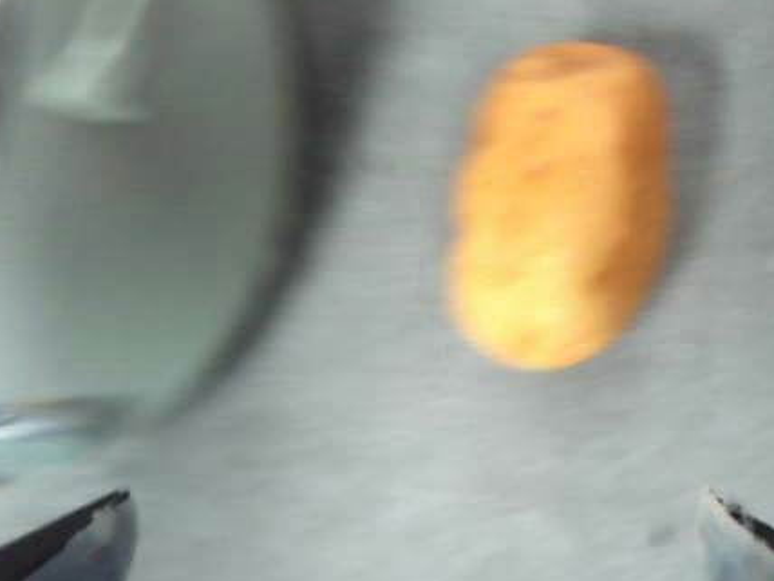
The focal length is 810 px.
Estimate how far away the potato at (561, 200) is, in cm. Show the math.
True span ≈ 9.4 cm
Opposite edges: (549, 368), (573, 41)
Apparent span = √((573 − 549)² + (368 − 41)²) = 328 px
Depth = focal length × true span / apparent span = 810 × 9.4 / 328 = 23.2 cm
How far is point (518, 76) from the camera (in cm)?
23.5
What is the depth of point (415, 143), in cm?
30.2
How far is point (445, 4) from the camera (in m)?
0.297
